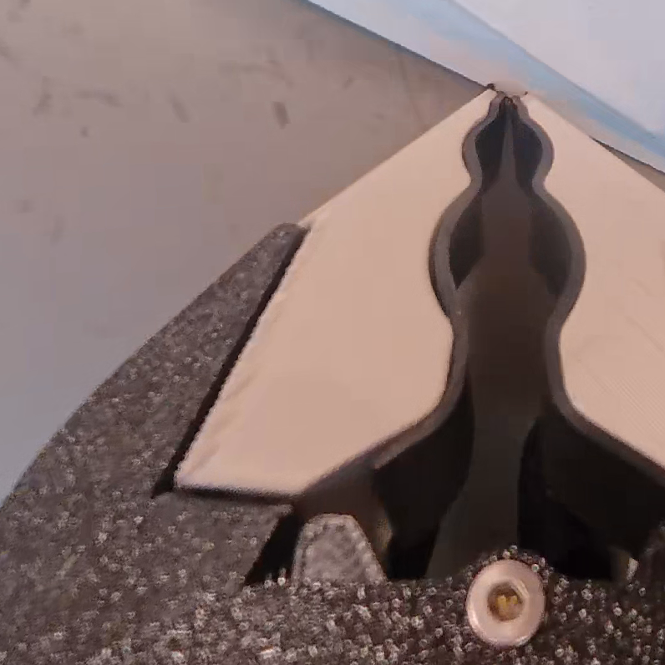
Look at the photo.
Input: How far apart, point to point, are the surface at column 574, row 10 and the surface at column 236, row 69?
Output: About 7.9cm
Input: Could you estimate how far the surface at column 383, row 594 is from the camera?
Output: About 5.9cm
Input: Taking 20cm as the threshold, is the surface at column 540, row 500 beyond it from the camera? (yes/no)
Output: No
Input: Farther one, the surface at column 564, row 248 or the surface at column 574, row 10?
Output: The surface at column 574, row 10
Input: Find which of the surface at column 550, row 159 and the surface at column 378, row 423 lies farther from the camera.
Output: The surface at column 550, row 159
Input: How far is the surface at column 550, row 159 away from the surface at column 540, row 500?
Output: About 7.2cm
Input: depth from camera for the surface at column 236, row 69
Output: About 15.1cm
